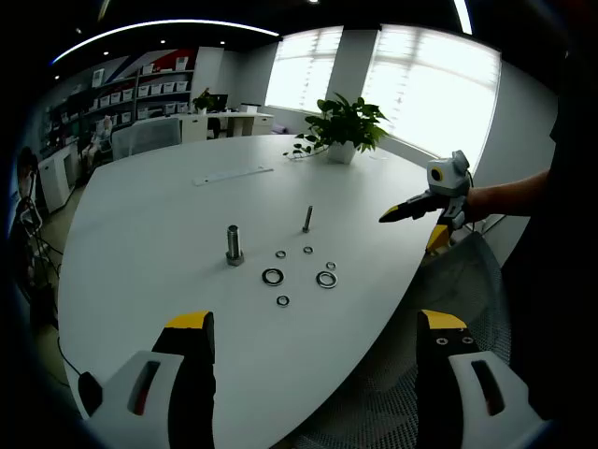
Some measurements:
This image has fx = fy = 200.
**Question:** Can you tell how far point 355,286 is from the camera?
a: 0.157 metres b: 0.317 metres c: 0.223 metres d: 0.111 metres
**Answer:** b: 0.317 metres

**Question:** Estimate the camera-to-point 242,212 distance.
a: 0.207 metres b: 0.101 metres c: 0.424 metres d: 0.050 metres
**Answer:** c: 0.424 metres

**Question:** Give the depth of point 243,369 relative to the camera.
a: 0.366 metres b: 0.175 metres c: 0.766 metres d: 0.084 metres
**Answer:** b: 0.175 metres

